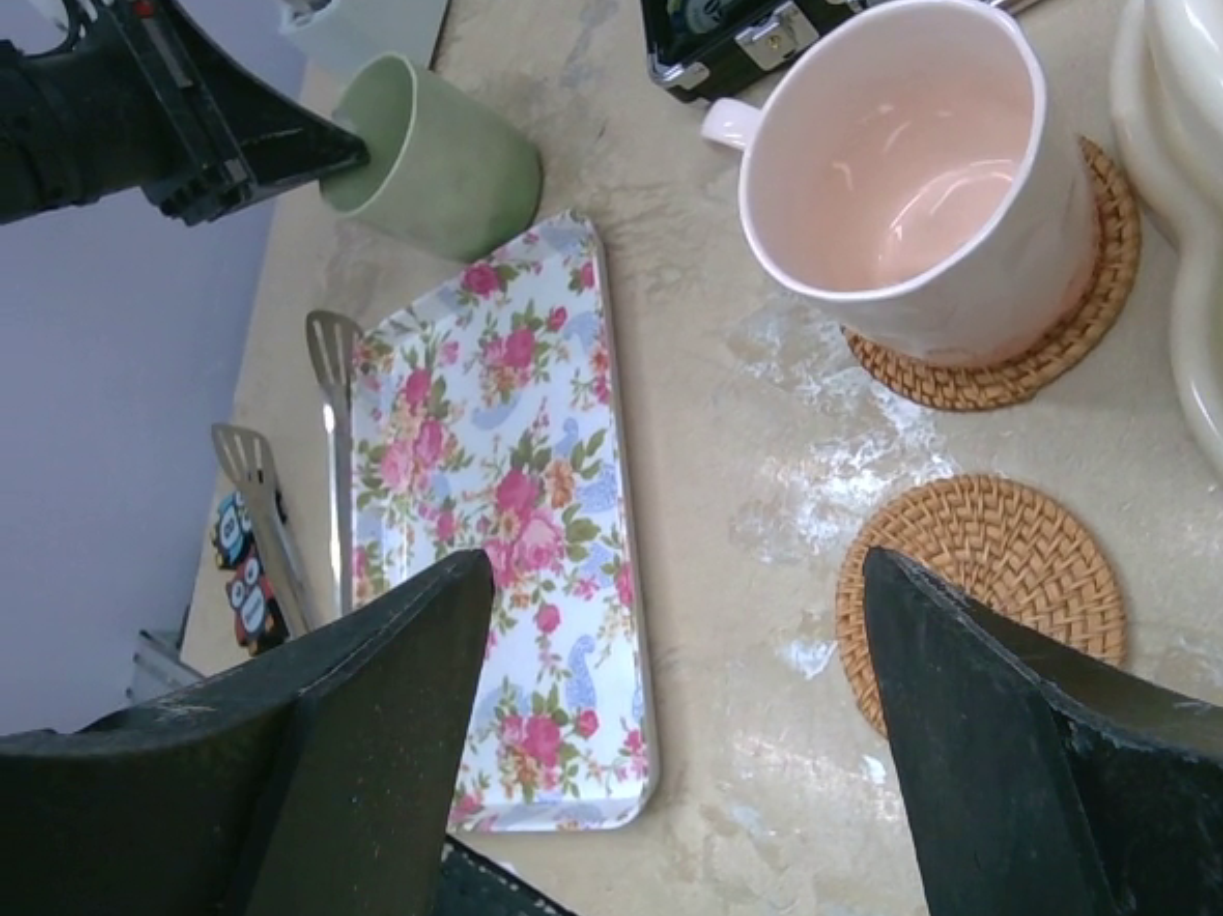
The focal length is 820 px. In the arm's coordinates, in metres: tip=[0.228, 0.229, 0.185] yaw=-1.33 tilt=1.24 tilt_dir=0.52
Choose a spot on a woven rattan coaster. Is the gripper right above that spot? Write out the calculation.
Woven rattan coaster: pixel (983, 531)
Spot straight below the gripper: (986, 626)
Offset right in the picture ≈ 0.004 m
Offset up in the picture ≈ 0.031 m
Picture right, in the arm's axes = (cos(yaw), sin(yaw)) = (cos(-1.33), sin(-1.33)) = (0.238, -0.971)
Picture up, in the arm's axes = (-sin(yaw), cos(yaw)) = (0.971, 0.238)
Move = offset right * picture right + offset up * picture up = 0.004 * (0.238, -0.971) + 0.031 * (0.971, 0.238) = (0.031, 0.003) m
Target = tip + move = (0.228, 0.229) + (0.031, 0.003) = (0.259, 0.232) m
Distance to move = sqrt(0.031^2 + 0.003^2) = 0.031 m
Lined up (within 0.02 m)? 0.031 >= 0.02, so no
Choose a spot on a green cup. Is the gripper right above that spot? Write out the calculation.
Green cup: pixel (448, 183)
Spot straight below the gripper: (986, 626)
Offset right in the picture ≈ -0.219 m
Offset up in the picture ≈ 0.226 m
Picture right, in the arm's axes = (cos(yaw), sin(yaw)) = (cos(-1.33), sin(-1.33)) = (0.238, -0.971)
Picture up, in the arm's axes = (-sin(yaw), cos(yaw)) = (0.971, 0.238)
Move = offset right * picture right + offset up * picture up = -0.219 * (0.238, -0.971) + 0.226 * (0.971, 0.238) = (0.167, 0.266) m
Target = tip + move = (0.228, 0.229) + (0.167, 0.266) = (0.395, 0.495) m
Distance to move = sqrt(0.167^2 + 0.266^2) = 0.314 m
Lined up (within 0.02 m)? 0.314 >= 0.02, so no
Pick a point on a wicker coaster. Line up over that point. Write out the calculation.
Wicker coaster: pixel (1006, 384)
Spot straight below the gripper: (986, 626)
Offset right in the picture ≈ 0.018 m
Offset up in the picture ≈ 0.080 m
Picture right, in the arm's axes = (cos(yaw), sin(yaw)) = (cos(-1.33), sin(-1.33)) = (0.238, -0.971)
Picture up, in the arm's axes = (-sin(yaw), cos(yaw)) = (0.971, 0.238)
Move = offset right * picture right + offset up * picture up = 0.018 * (0.238, -0.971) + 0.080 * (0.971, 0.238) = (0.082, 0.002) m
Target = tip + move = (0.228, 0.229) + (0.082, 0.002) = (0.310, 0.231) m
Distance to move = sqrt(0.082^2 + 0.002^2) = 0.082 m
Lined up before moving (within 0.02 m)? 0.082 >= 0.02, so no
